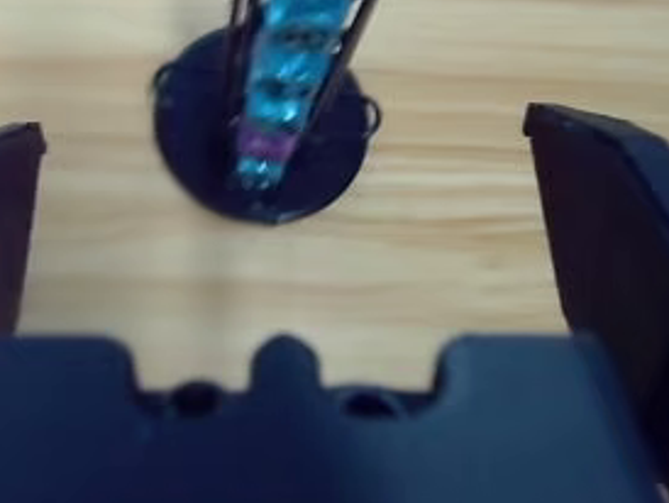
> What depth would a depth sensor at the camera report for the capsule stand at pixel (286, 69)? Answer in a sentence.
The camera is 23.3 centimeters from the capsule stand at pixel (286, 69).
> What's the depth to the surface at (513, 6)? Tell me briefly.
Estimated at 42.1 centimeters.
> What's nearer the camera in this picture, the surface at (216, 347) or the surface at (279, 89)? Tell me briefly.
Closer: the surface at (279, 89)
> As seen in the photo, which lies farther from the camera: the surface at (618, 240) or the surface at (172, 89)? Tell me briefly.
The surface at (172, 89), by depth.
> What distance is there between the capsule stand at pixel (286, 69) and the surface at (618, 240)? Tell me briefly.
15.2 centimeters
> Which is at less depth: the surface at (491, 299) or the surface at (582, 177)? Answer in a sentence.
The surface at (582, 177) sits closer.
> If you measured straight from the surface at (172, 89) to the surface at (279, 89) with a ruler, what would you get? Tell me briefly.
roughly 12.6 centimeters
